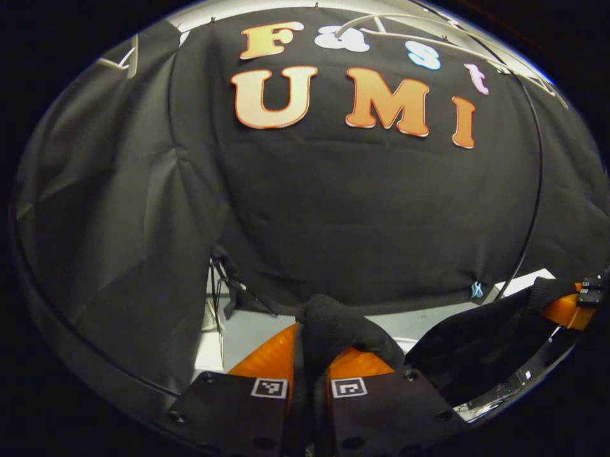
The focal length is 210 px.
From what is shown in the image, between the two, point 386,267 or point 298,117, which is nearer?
point 298,117

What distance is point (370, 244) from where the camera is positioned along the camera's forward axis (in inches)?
32.85

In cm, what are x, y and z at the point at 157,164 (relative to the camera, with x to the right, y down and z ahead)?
(-57.2, -28.2, 59.6)

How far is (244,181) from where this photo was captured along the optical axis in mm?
772

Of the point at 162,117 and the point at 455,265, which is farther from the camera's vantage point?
the point at 455,265

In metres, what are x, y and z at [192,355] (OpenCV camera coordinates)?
(-0.546, 0.682, 0.676)

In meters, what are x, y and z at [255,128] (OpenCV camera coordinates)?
(-0.187, -0.428, 0.666)

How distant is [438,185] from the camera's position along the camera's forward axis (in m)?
0.688

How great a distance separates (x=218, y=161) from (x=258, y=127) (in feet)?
0.767

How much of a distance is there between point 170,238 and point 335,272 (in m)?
0.728

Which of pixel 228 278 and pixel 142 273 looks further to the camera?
pixel 228 278

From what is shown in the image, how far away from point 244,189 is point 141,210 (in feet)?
1.399

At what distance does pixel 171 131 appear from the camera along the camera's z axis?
2.011 feet

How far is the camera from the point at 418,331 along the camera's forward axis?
83.5 cm

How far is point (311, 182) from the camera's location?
0.757m

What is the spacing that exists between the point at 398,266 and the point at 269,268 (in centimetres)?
61.4

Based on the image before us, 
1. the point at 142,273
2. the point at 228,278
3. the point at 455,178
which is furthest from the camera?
the point at 228,278

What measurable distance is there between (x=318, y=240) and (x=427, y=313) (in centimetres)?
83.9

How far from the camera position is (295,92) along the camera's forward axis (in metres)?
0.587

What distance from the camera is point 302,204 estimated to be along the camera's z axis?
0.797 m

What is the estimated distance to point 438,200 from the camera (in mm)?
719

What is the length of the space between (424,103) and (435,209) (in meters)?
0.517

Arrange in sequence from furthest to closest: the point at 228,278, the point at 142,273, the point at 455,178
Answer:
the point at 228,278 > the point at 455,178 > the point at 142,273
